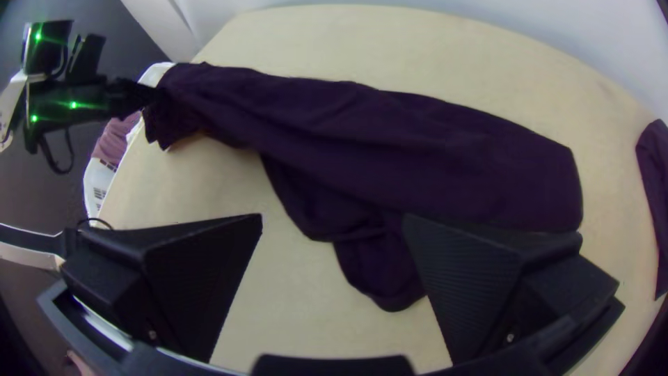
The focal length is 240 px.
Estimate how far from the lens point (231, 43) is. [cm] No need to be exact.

roughly 48 cm

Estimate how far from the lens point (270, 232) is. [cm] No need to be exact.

roughly 24 cm

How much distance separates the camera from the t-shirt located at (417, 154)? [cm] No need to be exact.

roughly 20 cm

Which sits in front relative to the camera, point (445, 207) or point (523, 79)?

point (445, 207)

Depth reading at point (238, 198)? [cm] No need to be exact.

roughly 27 cm

